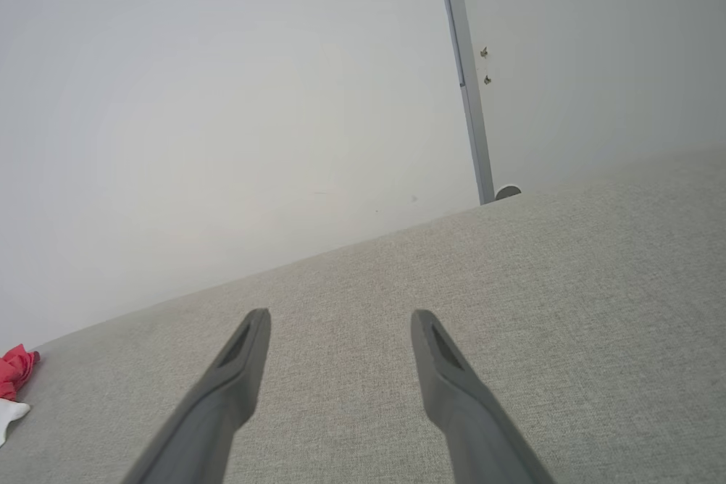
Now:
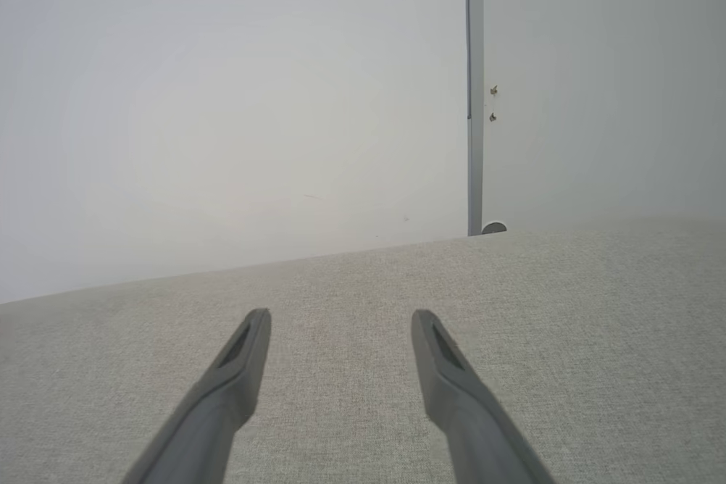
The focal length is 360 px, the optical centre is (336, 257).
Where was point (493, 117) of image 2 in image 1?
[487, 80]
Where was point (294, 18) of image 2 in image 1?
[271, 21]
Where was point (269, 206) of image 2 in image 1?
[280, 208]
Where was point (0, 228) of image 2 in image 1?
[38, 271]
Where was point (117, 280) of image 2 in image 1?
[151, 302]
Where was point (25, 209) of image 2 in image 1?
[57, 250]
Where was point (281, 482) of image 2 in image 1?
[316, 469]
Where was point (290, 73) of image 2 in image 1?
[276, 75]
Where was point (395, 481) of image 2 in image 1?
[422, 456]
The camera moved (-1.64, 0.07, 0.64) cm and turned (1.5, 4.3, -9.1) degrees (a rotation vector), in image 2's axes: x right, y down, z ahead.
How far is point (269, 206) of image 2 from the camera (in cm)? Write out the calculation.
Match in image 1: (280, 208)
Lens distortion: small
Without the rotation = (280, 208) rotated by (-1.5, -4.3, 9.1) degrees = (260, 206)
Parallax in x = 260 − 269 = -9 px, too small to triangulate
Estimated depth ≈ 59.8 cm
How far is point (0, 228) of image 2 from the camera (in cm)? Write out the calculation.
Match in image 1: (38, 271)
Lens distortion: too large to triangulate
Estimated depth ≈ 63.9 cm
